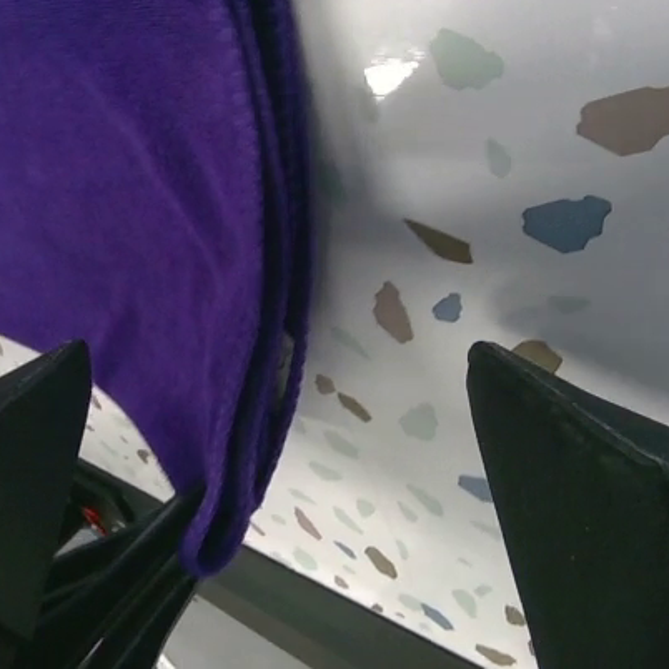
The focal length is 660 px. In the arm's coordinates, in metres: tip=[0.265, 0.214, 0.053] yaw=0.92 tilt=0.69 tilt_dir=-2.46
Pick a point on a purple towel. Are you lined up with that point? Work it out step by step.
Purple towel: pixel (80, 104)
Where the gripper would land if lowered straight down: (378, 265)
Gap right in the image: about -0.098 m
Gap up in the image: about 0.022 m
Image right, in the arm's axes = (cos(yaw), sin(yaw)) = (cos(0.92), sin(0.92)) = (0.606, 0.796)
Image up, in the arm's axes = (-sin(yaw), cos(yaw)) = (-0.796, 0.606)
Move = gap right * image right + gap up * image up = -0.098 * (0.606, 0.796) + 0.022 * (-0.796, 0.606) = (-0.077, -0.065) m
Goal = tip + move = (0.265, 0.214) + (-0.077, -0.065) = (0.188, 0.149) m
Distance to move = sqrt((-0.077)^2 + (-0.065)^2) = 0.101 m
Lined up (within 0.02 m)? 0.101 >= 0.02, so no
